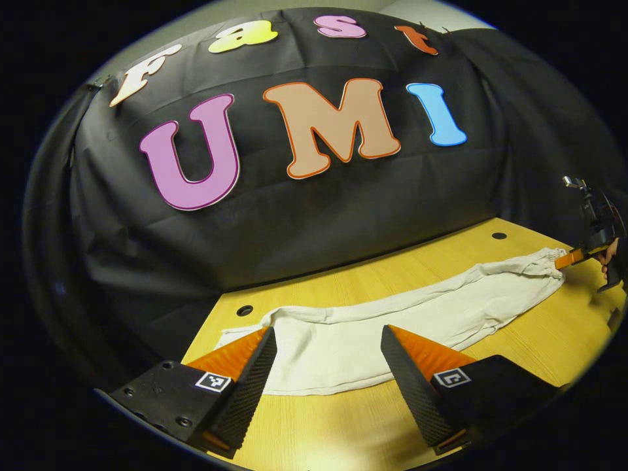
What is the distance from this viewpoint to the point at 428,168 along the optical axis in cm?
51.3

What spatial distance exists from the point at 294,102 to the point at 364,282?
55.7 centimetres

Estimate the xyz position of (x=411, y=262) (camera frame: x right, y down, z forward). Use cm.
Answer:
(27.2, 8.6, 53.4)

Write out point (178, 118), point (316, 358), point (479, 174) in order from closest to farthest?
point (316, 358) → point (178, 118) → point (479, 174)

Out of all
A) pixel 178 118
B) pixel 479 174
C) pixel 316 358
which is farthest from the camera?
pixel 479 174

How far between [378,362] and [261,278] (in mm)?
454

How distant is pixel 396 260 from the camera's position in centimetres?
57.4

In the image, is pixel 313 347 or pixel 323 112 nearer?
pixel 313 347

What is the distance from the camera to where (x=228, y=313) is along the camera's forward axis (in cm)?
53.7

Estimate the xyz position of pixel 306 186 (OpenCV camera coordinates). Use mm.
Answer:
(-20, -139, 512)

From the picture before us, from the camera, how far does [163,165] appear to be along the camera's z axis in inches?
16.34

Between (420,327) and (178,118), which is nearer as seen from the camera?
(420,327)

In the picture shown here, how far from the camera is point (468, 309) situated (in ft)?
0.942

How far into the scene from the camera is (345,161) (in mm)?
496

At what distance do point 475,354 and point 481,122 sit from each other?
31.24 inches

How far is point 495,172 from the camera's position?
518 mm

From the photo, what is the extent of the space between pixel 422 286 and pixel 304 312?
27.3 cm

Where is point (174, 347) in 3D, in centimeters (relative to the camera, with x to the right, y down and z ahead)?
(-54.9, 47.7, 55.9)

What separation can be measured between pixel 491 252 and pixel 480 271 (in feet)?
0.482

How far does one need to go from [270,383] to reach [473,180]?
82.1 cm

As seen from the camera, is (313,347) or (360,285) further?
(360,285)

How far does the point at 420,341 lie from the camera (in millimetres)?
101

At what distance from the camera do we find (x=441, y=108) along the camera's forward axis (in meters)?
0.441
